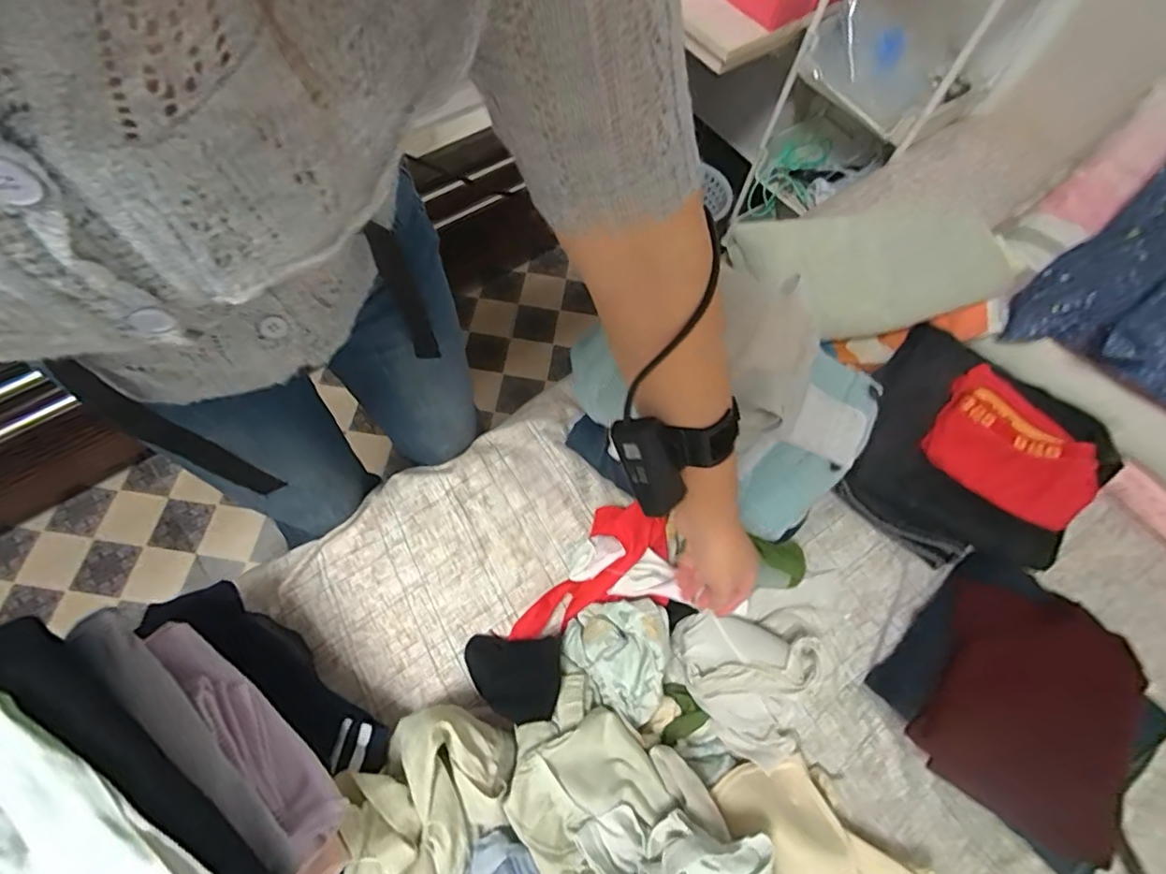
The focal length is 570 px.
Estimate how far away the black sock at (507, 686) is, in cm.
59.4
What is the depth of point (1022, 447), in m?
0.660
